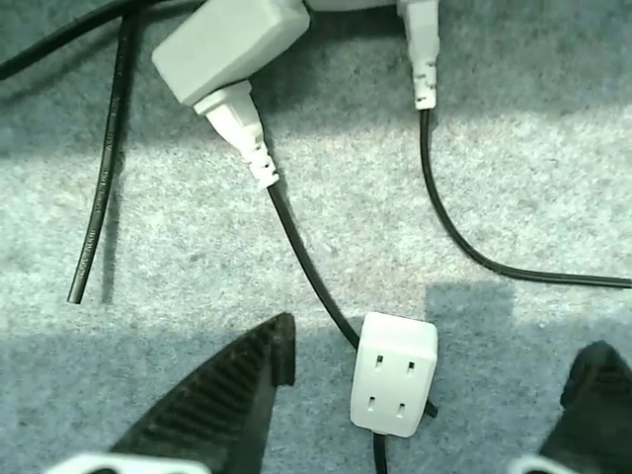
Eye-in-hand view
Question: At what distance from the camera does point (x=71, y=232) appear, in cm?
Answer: about 18.9 cm

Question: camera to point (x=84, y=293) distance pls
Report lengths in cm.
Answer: about 19.6 cm

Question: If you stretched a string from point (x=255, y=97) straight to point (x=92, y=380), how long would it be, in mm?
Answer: about 150 mm

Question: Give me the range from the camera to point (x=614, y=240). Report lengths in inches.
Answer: about 7.0 in

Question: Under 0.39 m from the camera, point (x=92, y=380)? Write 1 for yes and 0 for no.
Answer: 1

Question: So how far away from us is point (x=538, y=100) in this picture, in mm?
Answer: about 166 mm

